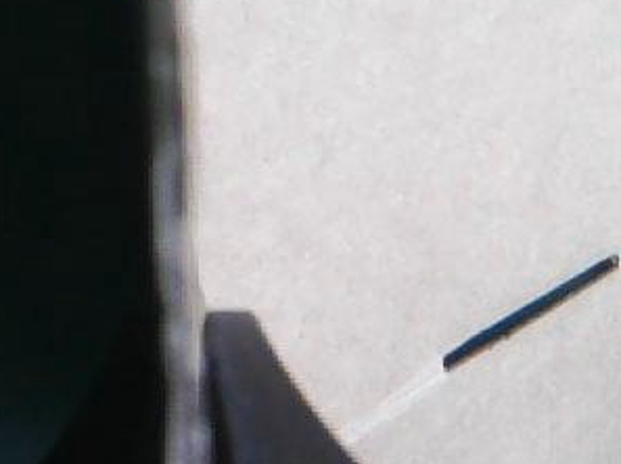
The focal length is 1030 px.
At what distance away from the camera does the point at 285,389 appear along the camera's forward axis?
3.90 inches

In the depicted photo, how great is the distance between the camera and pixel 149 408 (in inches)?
3.74

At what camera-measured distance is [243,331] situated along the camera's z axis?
0.113 meters

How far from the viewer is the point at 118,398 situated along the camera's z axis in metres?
0.096

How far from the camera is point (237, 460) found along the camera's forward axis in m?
0.087

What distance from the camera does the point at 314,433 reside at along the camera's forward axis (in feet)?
0.301
